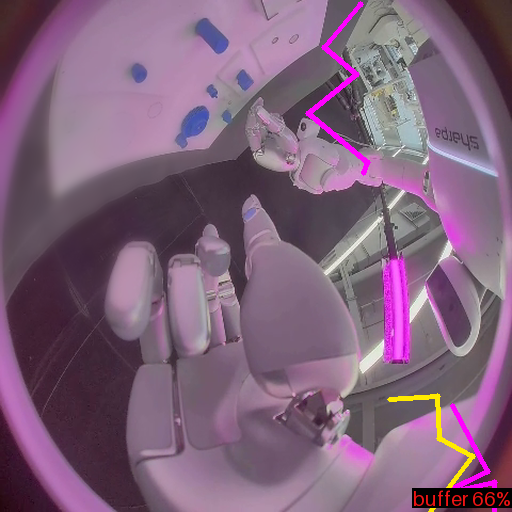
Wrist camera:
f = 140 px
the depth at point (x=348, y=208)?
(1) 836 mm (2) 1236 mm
(2) 1236 mm
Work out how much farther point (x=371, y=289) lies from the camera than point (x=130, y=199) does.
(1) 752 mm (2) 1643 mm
(2) 1643 mm
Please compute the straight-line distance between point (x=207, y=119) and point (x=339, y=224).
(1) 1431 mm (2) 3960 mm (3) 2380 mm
(1) 1431 mm
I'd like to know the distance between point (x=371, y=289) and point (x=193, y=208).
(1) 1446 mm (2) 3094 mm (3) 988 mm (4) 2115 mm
(2) 3094 mm
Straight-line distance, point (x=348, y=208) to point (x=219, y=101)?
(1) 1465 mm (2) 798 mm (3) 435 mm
(1) 1465 mm
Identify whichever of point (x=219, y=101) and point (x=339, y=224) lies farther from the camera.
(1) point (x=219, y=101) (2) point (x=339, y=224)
(2) point (x=339, y=224)
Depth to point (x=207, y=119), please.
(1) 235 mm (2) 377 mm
(1) 235 mm
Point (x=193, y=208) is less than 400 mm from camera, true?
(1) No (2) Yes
(1) No
